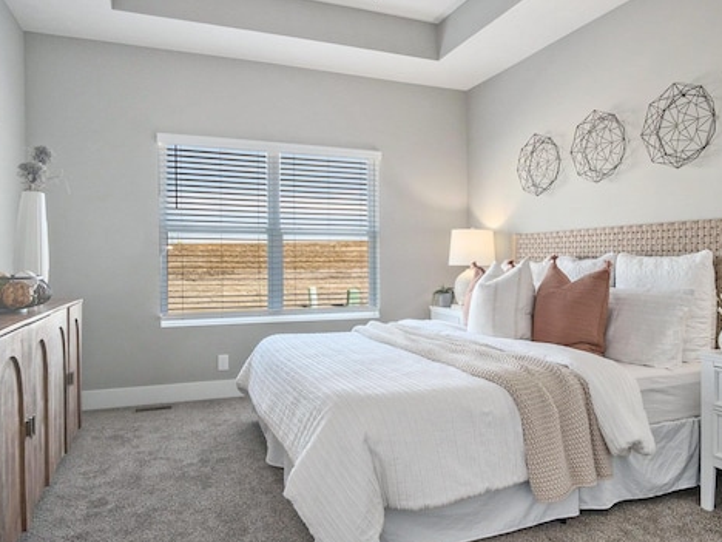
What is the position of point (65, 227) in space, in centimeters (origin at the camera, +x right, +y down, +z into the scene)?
(-214, -31, 413)

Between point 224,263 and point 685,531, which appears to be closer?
point 685,531

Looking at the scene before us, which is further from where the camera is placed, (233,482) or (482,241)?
(482,241)

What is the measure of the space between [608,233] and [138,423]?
3.37 m

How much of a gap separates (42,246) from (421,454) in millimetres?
2611

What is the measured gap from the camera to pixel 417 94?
198 inches

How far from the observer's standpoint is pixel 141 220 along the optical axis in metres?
4.29

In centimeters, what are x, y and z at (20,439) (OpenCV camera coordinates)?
(-128, 63, 214)

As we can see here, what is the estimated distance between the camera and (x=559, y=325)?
2.77 metres

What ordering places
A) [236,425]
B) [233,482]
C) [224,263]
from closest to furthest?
[233,482] → [236,425] → [224,263]

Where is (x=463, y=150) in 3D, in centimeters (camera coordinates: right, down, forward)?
(99, -116, 520)

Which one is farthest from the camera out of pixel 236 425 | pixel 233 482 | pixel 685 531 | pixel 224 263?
pixel 224 263

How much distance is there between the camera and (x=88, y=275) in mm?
4174

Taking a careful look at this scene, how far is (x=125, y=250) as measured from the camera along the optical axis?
14.0 ft

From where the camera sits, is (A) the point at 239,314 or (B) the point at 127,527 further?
(A) the point at 239,314

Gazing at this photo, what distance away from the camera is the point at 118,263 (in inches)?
167

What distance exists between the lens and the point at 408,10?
418cm

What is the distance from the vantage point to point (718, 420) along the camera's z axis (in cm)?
221

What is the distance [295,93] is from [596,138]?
245 cm

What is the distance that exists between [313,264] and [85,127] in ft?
6.56

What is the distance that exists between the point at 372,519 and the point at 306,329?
2.96 meters

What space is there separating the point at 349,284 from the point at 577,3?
2.79 metres

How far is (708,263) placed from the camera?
265cm
